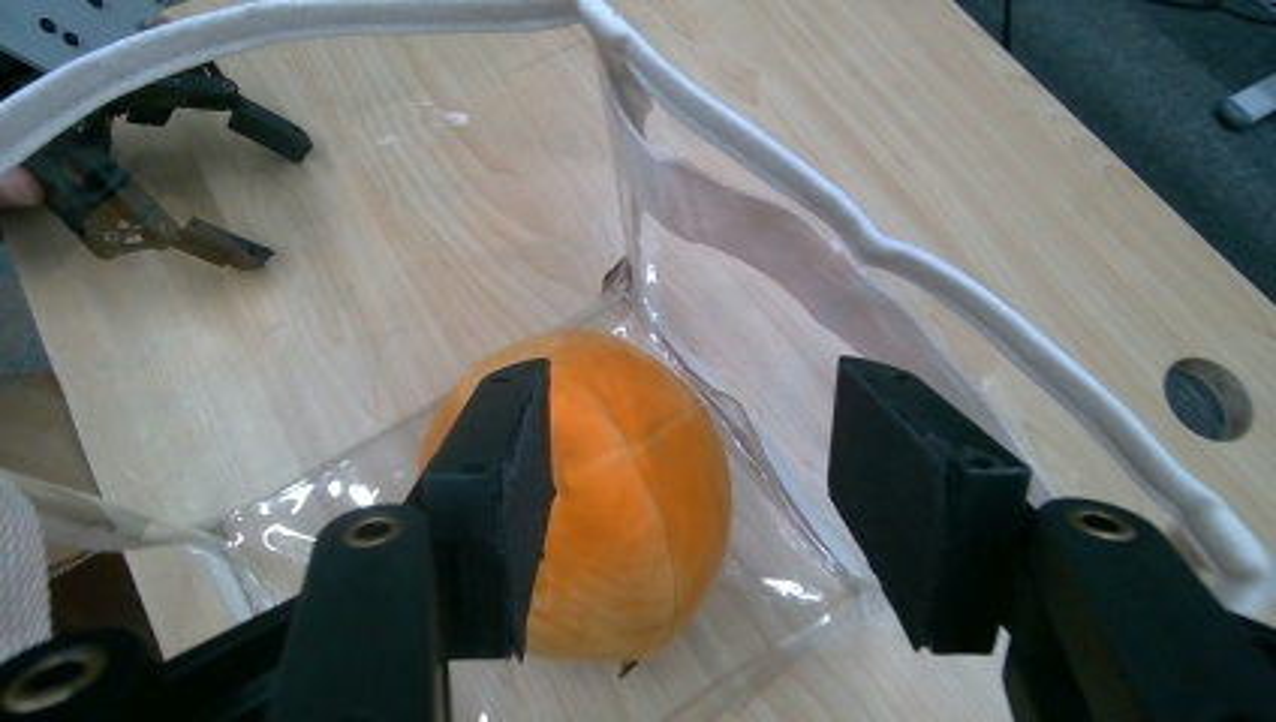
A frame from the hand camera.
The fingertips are 21.9 cm off the table.
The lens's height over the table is 32.5 cm.
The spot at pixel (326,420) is 0.0 cm above the table.
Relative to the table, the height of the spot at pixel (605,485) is 13.2 cm.
